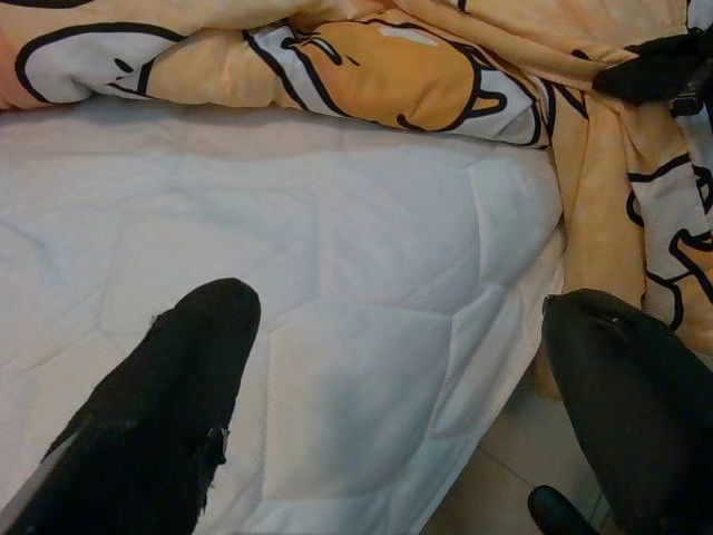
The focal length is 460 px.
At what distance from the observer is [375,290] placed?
279 mm

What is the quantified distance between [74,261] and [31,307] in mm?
34

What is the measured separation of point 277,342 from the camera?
0.838ft

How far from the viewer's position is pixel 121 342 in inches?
9.78

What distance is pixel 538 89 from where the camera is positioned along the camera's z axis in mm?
335

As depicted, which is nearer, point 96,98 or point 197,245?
point 197,245

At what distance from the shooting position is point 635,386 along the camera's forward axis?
0.071m

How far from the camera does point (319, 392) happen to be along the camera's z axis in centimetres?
25.1

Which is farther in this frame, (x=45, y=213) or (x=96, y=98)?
(x=96, y=98)

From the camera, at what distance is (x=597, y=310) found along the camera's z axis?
0.088 meters

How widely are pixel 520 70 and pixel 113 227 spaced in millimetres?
305

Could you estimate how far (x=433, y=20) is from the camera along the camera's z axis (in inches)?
13.54

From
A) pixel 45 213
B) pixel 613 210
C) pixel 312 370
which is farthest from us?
pixel 613 210

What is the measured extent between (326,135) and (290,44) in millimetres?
66

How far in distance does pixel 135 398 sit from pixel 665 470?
0.074 m

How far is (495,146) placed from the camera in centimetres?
35.0

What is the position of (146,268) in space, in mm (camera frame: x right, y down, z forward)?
(-127, 0, 273)

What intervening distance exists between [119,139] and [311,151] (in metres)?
0.139

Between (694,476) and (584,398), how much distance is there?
22 mm

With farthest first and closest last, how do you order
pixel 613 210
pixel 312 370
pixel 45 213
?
1. pixel 613 210
2. pixel 45 213
3. pixel 312 370

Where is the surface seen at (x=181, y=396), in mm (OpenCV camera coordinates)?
(-25, 18, 65)

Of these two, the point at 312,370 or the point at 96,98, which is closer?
the point at 312,370

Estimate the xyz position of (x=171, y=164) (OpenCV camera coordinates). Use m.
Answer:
(-0.131, -0.072, 0.318)
